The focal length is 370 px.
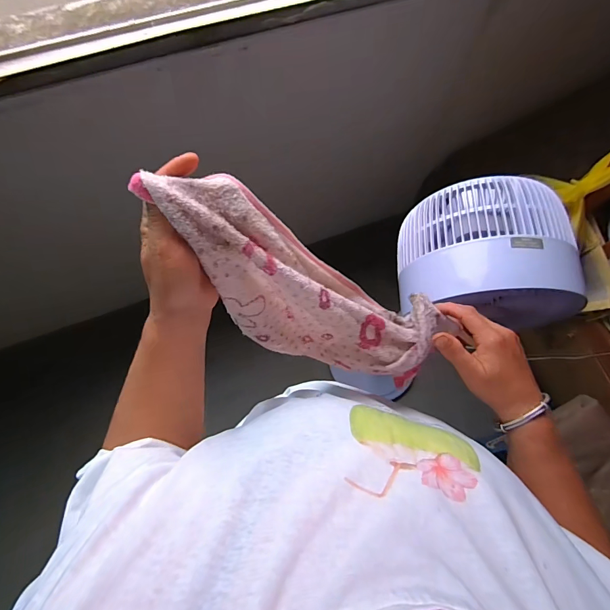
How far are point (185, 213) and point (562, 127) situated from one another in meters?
1.143

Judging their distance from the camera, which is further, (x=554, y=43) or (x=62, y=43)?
(x=554, y=43)

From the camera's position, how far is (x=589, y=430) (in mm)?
988

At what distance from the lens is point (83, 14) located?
0.627 m

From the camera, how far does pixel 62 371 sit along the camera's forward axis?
159.9cm

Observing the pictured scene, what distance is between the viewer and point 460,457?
300mm

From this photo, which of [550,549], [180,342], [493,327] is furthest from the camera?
[493,327]

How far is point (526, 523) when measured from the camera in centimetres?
25.8

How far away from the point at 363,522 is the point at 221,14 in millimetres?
761

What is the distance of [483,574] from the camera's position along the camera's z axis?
8.23 inches

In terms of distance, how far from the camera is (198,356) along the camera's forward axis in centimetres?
36.4

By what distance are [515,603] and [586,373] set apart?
3.546 ft

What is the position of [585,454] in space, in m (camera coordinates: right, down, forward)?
(0.767, 0.409, 1.006)

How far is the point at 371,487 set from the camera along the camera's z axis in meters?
0.257

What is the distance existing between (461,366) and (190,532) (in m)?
0.295

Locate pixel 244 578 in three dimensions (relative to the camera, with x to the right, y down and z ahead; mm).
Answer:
(-32, 142, 191)

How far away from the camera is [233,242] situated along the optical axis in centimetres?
30.3

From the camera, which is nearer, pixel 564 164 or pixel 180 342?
pixel 180 342

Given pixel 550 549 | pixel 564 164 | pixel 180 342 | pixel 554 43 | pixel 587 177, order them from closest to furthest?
pixel 550 549 → pixel 180 342 → pixel 587 177 → pixel 554 43 → pixel 564 164

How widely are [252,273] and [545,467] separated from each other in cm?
34.3

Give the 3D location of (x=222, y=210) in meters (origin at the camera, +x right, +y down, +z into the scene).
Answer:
(-0.066, -0.076, 0.295)

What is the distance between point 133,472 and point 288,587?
5.80 inches

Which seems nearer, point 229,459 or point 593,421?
point 229,459
